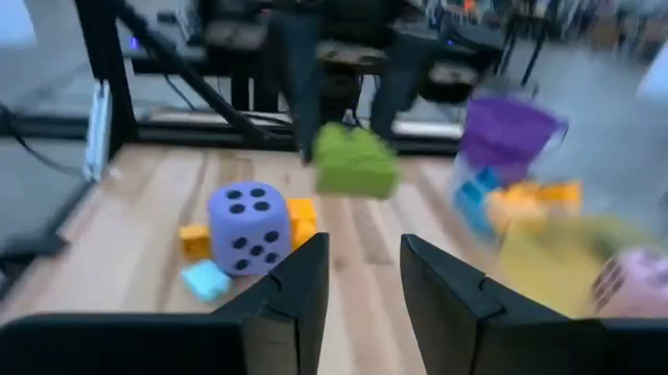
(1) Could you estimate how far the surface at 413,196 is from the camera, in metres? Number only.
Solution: 0.57
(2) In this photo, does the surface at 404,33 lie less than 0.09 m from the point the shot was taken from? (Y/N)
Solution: N
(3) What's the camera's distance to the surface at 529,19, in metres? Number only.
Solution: 4.45
